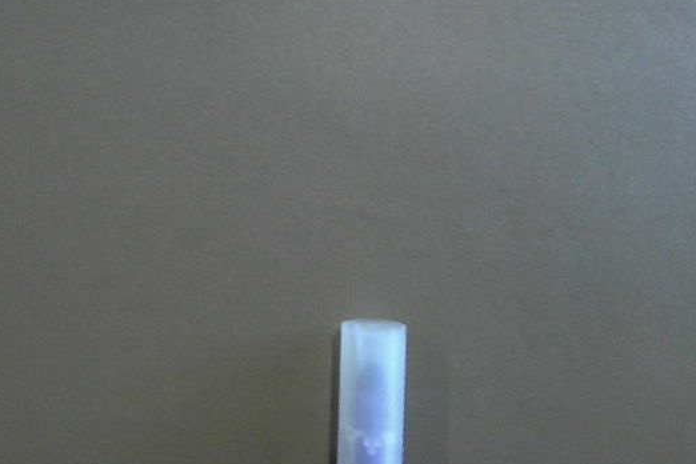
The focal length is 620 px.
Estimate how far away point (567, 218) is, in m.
0.157
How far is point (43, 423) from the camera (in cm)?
15.2
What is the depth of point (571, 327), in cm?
15.7
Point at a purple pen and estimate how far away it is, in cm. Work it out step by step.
Location: (370, 430)
Edges: (337, 428), (403, 429)
Apparent size = sqrt((403 - 337)^2 + (429 - 428)^2) = 66 px
Actual size: about 1.5 cm
Depth = focal length * actual size / apparent size = 620 * 1.5 / 66 = 14.1 cm
